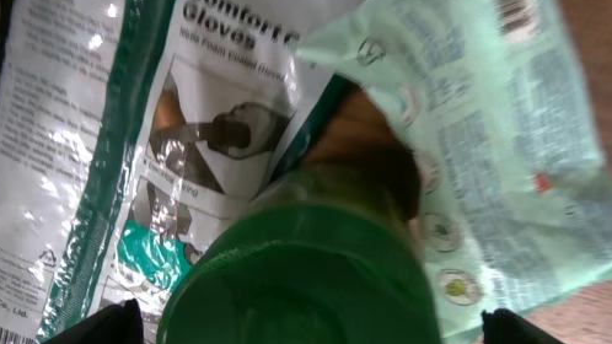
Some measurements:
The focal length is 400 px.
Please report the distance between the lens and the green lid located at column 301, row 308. 8.1 cm.
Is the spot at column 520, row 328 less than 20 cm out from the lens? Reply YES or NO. YES.
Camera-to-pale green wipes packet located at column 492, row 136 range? 11.6 cm.
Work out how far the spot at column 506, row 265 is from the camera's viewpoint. 11.5 cm.
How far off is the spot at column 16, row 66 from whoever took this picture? 15.9 cm.
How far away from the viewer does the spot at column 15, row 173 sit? 16.7 cm.
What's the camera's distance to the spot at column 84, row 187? 16.2 cm.
